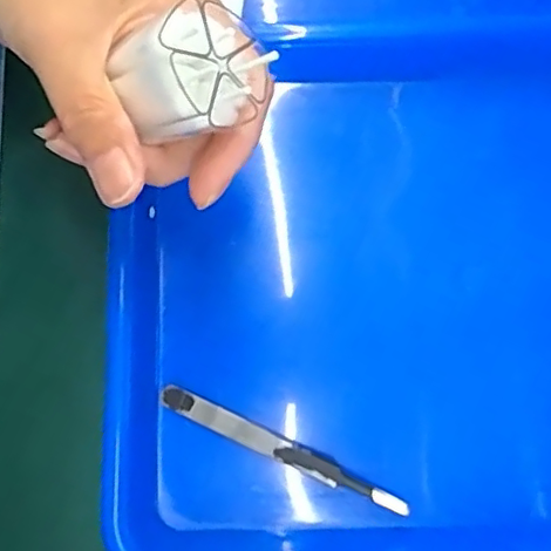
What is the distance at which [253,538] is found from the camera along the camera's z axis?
29.4 cm

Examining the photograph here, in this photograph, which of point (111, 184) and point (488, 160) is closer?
point (111, 184)

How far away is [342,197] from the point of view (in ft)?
1.167

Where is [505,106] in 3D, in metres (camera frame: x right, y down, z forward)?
(0.115, -0.085, 0.324)

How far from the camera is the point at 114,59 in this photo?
8.14 inches

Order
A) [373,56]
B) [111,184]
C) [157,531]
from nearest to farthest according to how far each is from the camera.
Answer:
1. [111,184]
2. [157,531]
3. [373,56]

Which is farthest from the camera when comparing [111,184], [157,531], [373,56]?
[373,56]

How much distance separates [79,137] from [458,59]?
20.5 cm

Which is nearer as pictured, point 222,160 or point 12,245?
point 222,160

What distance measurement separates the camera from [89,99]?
200 mm

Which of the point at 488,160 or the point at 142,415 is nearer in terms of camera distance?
the point at 142,415

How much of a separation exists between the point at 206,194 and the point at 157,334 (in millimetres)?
110

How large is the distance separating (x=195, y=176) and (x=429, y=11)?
18.2cm

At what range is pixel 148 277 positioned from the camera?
0.307 m

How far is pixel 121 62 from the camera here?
0.676 feet

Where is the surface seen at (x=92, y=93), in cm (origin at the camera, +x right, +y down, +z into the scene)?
(-5.8, -5.8, 20.0)

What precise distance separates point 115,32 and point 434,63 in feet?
0.578

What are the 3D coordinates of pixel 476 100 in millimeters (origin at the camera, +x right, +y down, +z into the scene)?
(102, -89, 326)

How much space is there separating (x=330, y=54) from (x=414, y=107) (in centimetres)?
5.1

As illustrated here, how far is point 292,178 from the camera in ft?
1.169

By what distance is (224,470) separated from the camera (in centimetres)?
30.2

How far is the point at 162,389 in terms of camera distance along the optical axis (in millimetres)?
304

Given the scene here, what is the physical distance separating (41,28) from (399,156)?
200 mm
